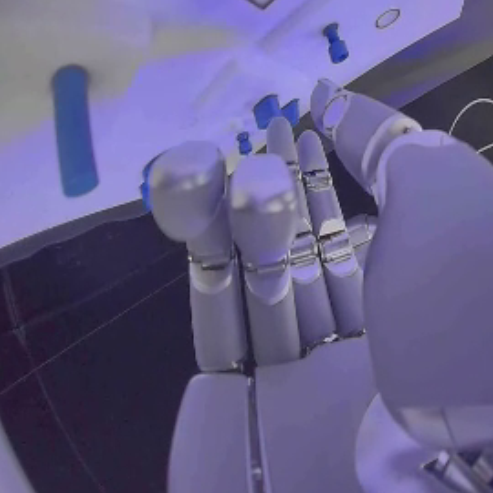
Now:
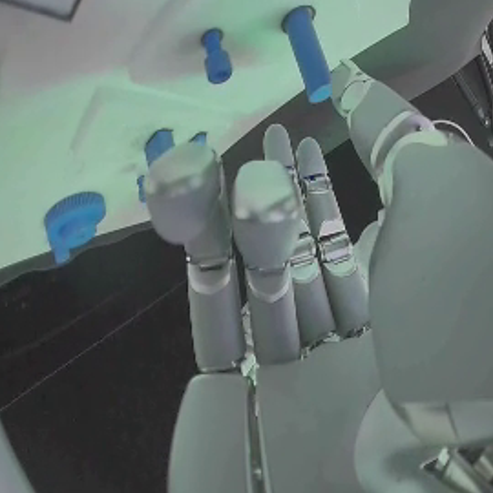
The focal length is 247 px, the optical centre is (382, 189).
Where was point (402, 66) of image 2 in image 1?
[450, 49]
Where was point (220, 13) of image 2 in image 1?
[338, 13]
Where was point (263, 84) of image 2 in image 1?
[348, 63]
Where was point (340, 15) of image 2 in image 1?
[412, 14]
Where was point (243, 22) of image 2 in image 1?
[351, 20]
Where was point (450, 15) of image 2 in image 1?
out of view
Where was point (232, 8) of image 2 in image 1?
[348, 11]
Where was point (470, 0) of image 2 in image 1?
out of view
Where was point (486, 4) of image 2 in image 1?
out of view
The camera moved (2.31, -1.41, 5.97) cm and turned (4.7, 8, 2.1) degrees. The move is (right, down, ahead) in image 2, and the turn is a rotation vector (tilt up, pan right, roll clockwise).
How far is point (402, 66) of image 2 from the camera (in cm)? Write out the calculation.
In image 1: (450, 49)
Lens distortion: too large to triangulate
Depth by eye ≈ 34.2 cm
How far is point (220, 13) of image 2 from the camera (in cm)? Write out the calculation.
In image 1: (338, 13)
Lens distortion: too large to triangulate
Depth by eye ≈ 9.0 cm
